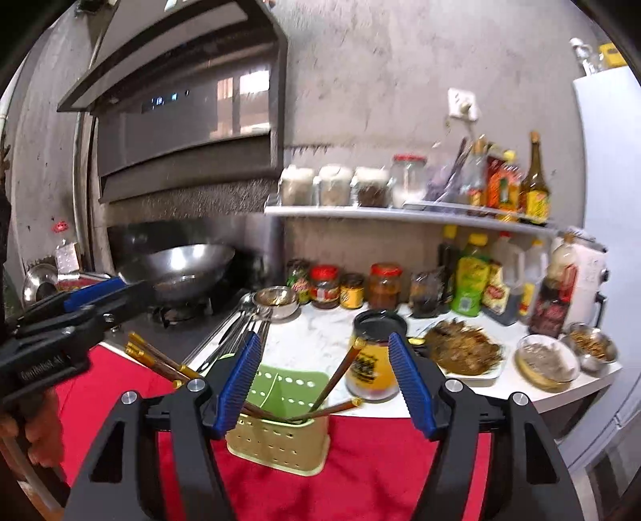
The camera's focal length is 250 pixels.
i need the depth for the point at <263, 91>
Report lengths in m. Approx. 0.521 m.
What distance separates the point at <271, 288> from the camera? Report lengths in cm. Approx. 68.7 cm.
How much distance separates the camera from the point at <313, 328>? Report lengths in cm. Approx. 60.3 cm.
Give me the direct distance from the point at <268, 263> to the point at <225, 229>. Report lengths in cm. Approx. 17.7 cm.
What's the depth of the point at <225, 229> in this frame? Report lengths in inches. Approx. 28.9 in.
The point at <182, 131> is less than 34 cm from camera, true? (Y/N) N.
